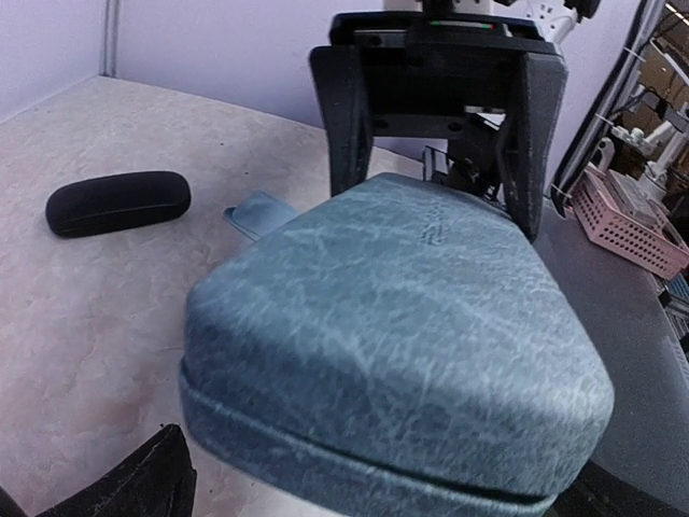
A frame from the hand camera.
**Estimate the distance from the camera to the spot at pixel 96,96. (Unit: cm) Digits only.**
55.5

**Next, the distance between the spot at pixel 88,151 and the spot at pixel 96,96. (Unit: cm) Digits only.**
22.6

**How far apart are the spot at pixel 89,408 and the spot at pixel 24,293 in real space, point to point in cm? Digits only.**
13.6

